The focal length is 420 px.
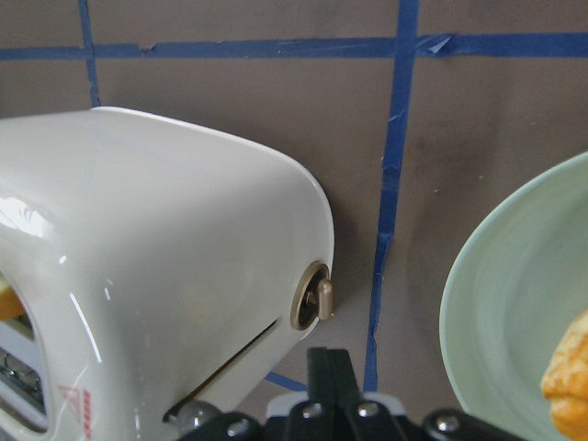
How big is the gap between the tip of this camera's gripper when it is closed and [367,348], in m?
0.13

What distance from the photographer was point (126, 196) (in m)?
0.17

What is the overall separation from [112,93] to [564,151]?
30.6cm

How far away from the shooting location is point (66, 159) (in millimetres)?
200

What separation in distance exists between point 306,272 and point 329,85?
0.11 meters

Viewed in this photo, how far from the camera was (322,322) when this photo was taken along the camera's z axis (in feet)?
0.96

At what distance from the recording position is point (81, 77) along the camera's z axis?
0.34m

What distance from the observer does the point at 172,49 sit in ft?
0.94

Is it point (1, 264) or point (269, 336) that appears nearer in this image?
point (1, 264)

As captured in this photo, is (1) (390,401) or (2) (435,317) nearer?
(1) (390,401)

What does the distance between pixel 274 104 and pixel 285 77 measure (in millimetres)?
18

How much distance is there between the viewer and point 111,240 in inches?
5.80

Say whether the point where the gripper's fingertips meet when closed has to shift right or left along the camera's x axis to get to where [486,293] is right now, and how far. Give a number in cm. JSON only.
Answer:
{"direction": "right", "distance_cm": 8.7}

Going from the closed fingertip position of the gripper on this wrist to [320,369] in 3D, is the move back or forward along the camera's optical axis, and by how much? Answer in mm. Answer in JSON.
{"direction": "back", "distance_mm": 22}

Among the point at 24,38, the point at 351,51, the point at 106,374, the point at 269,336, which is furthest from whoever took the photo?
the point at 24,38

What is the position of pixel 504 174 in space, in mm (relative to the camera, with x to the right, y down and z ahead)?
(102, -22, 210)

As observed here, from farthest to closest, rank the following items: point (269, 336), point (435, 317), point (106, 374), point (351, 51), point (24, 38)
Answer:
1. point (24, 38)
2. point (435, 317)
3. point (351, 51)
4. point (269, 336)
5. point (106, 374)

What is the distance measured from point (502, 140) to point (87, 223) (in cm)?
18.6

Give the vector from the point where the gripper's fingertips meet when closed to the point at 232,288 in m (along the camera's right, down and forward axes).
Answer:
(-0.039, -0.031, 0.018)

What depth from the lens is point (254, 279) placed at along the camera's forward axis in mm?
190

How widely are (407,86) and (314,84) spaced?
0.05 m

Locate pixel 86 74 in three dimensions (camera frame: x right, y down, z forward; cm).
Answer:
(-16.9, -11.4, 33.7)

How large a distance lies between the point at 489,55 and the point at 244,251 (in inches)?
5.70

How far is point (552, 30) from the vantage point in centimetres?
18.3

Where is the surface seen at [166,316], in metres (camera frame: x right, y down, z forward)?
(-0.046, 0.035, 0.149)

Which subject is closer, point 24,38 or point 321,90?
point 321,90

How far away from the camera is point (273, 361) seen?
218mm
